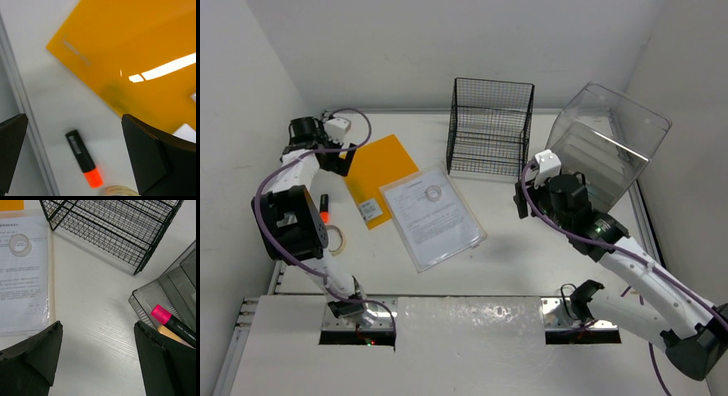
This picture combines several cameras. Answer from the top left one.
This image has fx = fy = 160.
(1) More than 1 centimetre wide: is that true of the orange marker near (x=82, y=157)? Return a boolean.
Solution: True
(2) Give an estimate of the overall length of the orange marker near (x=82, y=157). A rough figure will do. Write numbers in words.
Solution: Eleven centimetres
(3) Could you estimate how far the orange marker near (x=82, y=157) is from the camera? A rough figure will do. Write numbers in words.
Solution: Twenty-seven centimetres
